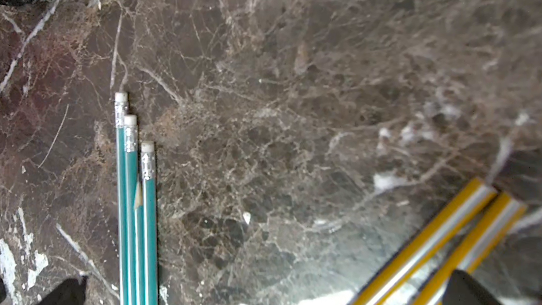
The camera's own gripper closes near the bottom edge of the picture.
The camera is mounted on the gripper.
From the wrist cam's viewpoint, getting the tool on the yellow pencil seen at (477, 194) means going up.
Relative to the jaws, the side-to-side position of the teal pencil seen at (147, 150) is 6cm left.
Projected onto the approach axis, the distance from the fingertips to the teal pencil seen at (147, 150) comes to 10cm.
The sideways correction needed to align the end effector with the yellow pencil seen at (477, 194) is 7cm right.
